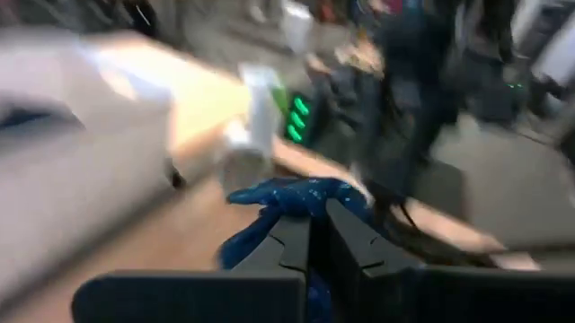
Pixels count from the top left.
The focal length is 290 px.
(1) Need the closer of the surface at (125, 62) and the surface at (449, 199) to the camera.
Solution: the surface at (125, 62)
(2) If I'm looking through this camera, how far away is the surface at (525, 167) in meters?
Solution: about 2.87 metres
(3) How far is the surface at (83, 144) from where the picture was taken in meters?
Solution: about 0.36 metres
